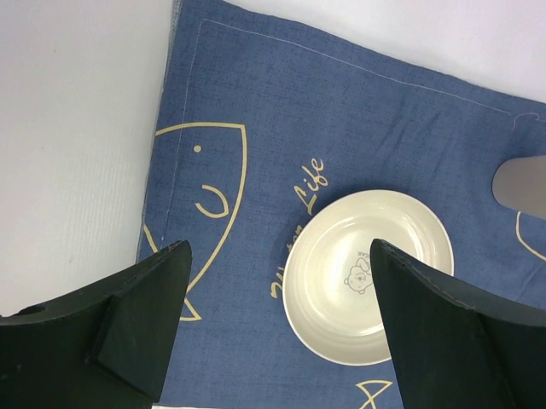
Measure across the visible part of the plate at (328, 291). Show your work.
Actual size ≈ 19.7 cm
Edge pixels: (306, 346), (416, 200)
Size in pixels = √((416 − 306)² + (346 − 200)²) = 183 px
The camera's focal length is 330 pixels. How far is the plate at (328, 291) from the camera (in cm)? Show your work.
Depth = focal length × actual size / size in pixels = 330 × 19.7 / 183 = 35.5 cm
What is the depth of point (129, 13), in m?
0.295
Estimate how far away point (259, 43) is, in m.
0.314
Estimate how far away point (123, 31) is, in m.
0.296
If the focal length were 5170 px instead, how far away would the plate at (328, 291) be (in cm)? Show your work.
Depth = focal length × actual size / size in pixels = 5170 × 19.7 / 183 = 556.6 cm
